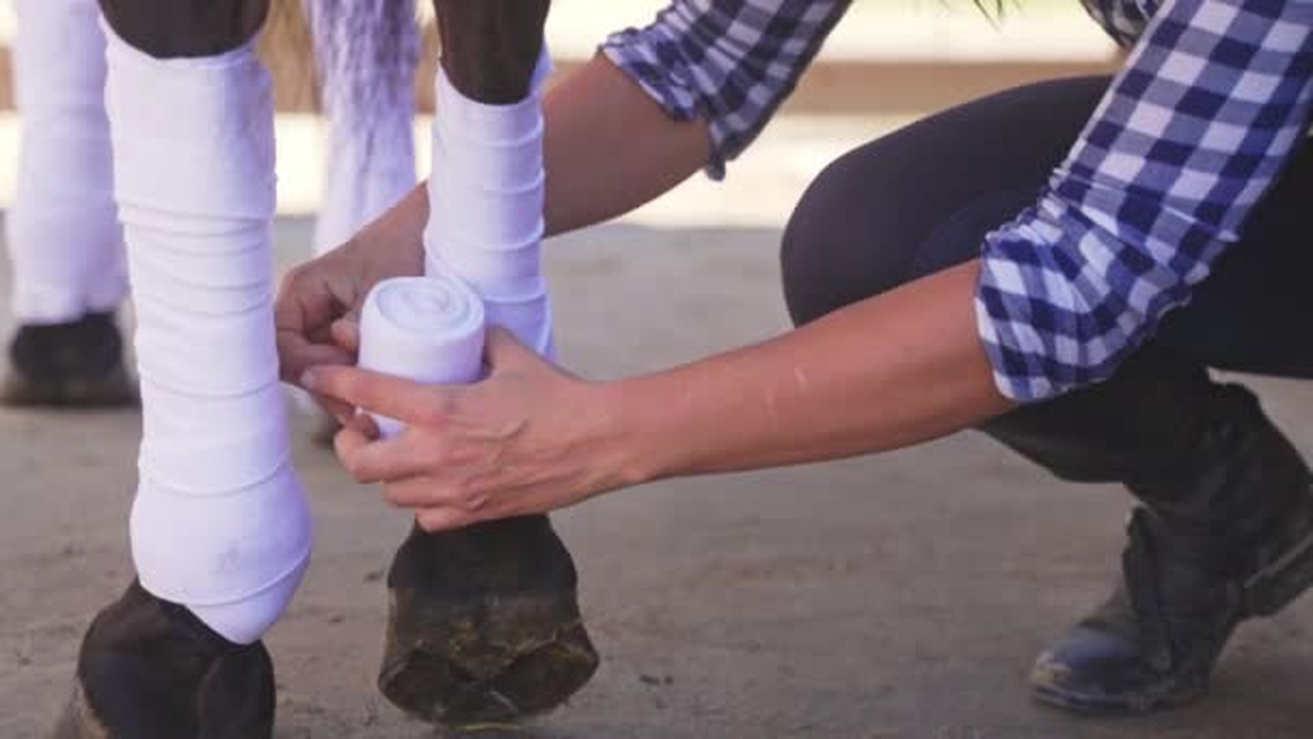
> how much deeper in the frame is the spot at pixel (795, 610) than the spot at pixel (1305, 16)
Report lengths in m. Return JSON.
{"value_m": 0.52}
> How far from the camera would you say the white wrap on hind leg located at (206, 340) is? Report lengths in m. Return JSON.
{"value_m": 1.77}
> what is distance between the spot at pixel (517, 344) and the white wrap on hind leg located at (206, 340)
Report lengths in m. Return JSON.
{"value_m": 0.18}
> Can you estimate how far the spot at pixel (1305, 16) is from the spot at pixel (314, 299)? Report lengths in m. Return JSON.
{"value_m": 0.58}
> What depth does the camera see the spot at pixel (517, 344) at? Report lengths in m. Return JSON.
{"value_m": 1.85}
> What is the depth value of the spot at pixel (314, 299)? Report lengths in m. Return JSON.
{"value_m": 1.97}
